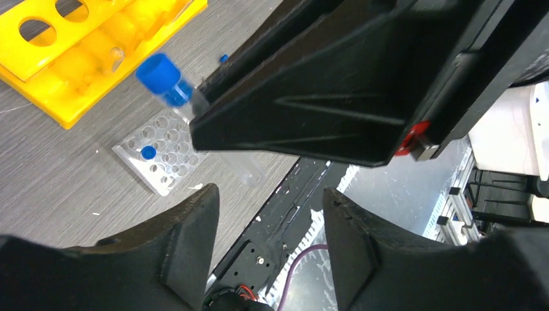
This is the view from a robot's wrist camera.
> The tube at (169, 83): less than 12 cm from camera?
yes
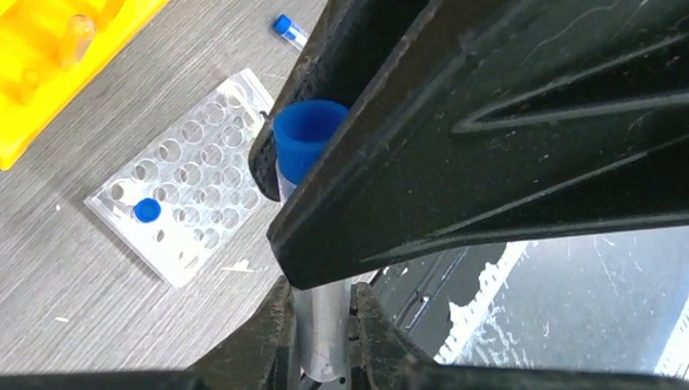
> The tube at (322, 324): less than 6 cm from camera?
no
